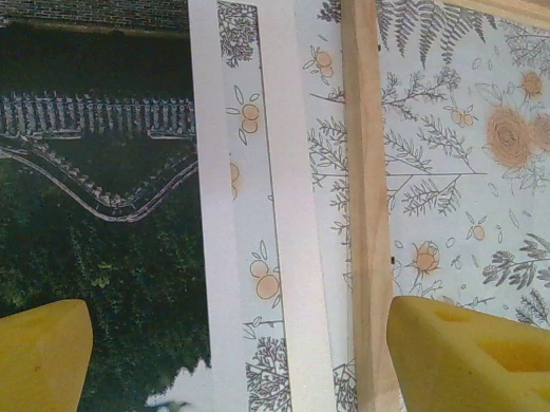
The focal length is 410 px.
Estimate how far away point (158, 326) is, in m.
0.18
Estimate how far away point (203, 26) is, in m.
0.22
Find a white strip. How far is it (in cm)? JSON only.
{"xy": [229, 374], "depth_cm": 19.1}
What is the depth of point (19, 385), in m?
0.07
